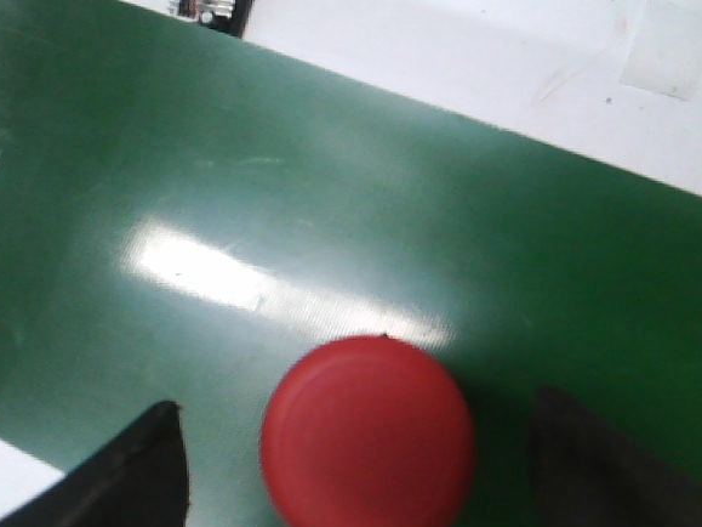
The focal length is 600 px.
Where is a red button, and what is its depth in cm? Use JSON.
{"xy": [369, 443], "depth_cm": 11.3}
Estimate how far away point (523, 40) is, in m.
0.26
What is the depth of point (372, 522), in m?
0.11
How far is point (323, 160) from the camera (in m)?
0.19
